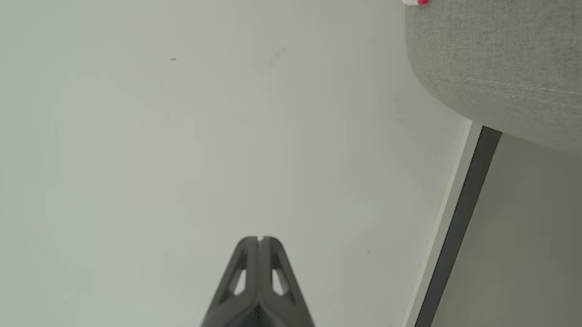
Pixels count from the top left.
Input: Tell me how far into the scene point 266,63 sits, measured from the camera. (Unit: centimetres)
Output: The range from the camera to point 266,63 is 61.7 centimetres.
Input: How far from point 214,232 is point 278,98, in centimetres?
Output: Straight-line distance, point 278,98 to point 214,232: 27.8 centimetres.
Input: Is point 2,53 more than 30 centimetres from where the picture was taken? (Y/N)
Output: Y
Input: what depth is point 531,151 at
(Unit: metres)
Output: The camera sees point 531,151 at a depth of 0.633 metres.
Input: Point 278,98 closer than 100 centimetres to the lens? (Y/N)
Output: Y
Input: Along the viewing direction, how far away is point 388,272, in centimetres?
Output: The distance between the lens and point 388,272 is 76.8 centimetres.
